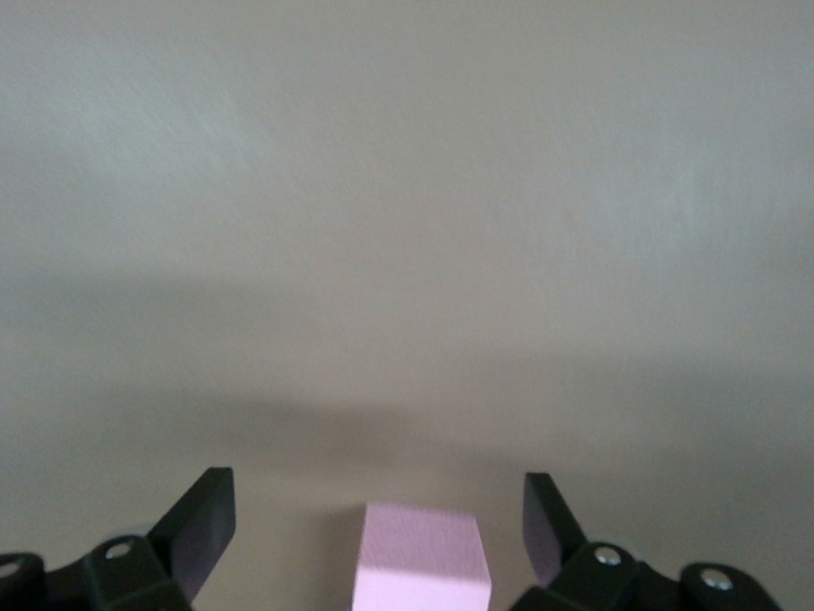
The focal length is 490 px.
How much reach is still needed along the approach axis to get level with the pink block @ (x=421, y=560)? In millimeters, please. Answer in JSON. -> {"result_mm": 53}
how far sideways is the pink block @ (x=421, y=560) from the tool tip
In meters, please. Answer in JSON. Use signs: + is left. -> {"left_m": -0.015}
